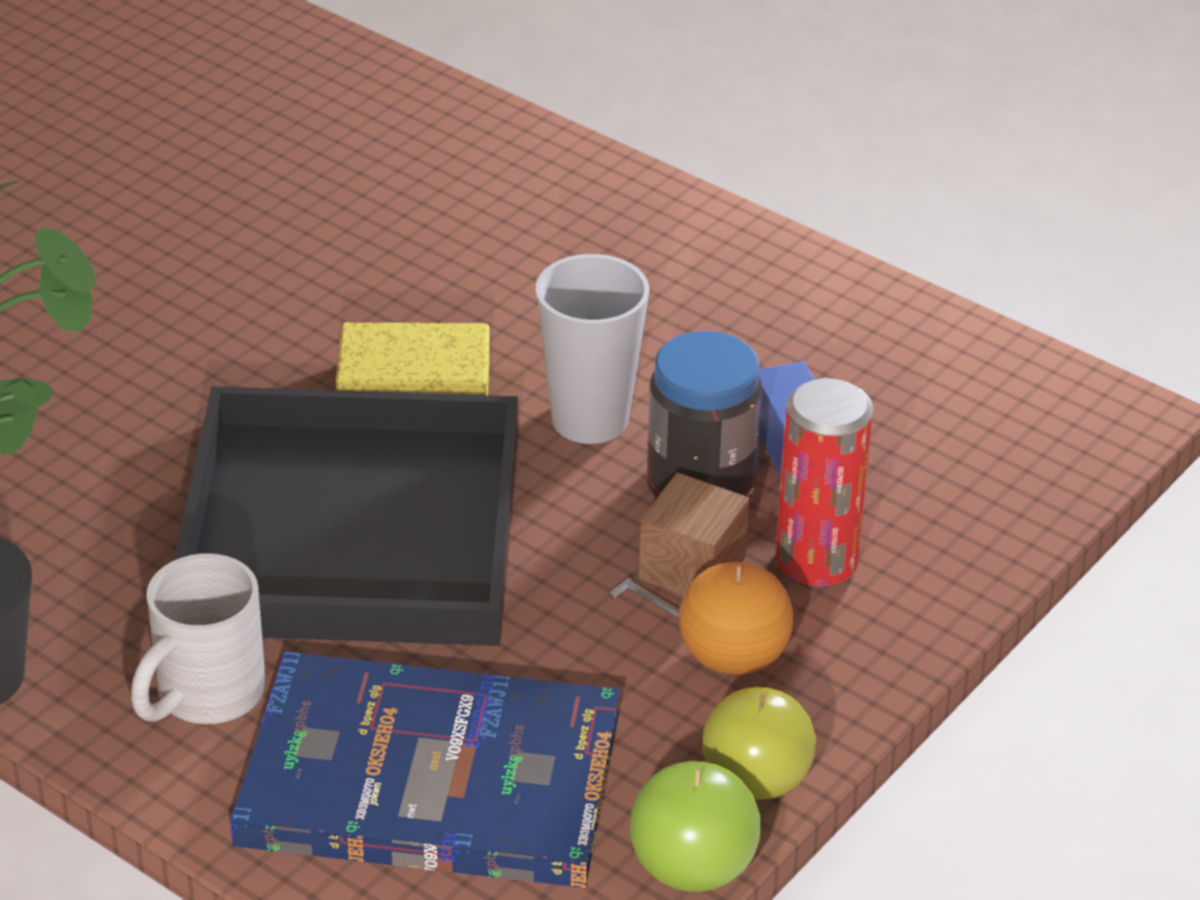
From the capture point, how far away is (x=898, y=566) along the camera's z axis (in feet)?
6.14

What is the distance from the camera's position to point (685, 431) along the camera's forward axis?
6.087ft

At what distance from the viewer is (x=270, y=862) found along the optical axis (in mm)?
1673

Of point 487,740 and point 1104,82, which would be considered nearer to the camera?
point 487,740

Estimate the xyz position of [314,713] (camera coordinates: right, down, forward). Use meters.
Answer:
(-0.169, 0.156, 1.736)

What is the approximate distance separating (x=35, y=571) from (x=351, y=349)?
0.27 metres

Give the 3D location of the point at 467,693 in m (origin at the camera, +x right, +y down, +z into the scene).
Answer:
(-0.079, 0.146, 1.750)

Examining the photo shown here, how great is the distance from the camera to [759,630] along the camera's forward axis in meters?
1.75

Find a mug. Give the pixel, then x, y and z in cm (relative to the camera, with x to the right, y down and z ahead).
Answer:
(202, 642), at (-23.2, 11.3, 171.2)

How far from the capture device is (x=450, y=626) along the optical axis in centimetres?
180.1

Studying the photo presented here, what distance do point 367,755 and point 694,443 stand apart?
0.31 m

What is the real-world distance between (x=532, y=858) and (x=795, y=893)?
90.3cm

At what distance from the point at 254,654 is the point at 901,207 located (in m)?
1.69

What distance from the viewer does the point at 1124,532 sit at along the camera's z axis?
193.8 centimetres

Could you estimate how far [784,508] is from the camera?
182.7 cm

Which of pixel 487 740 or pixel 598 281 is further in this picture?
pixel 598 281

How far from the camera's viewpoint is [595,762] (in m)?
1.71

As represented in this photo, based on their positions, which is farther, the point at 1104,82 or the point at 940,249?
the point at 1104,82

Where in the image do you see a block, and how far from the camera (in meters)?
(691, 532), 1.818 meters
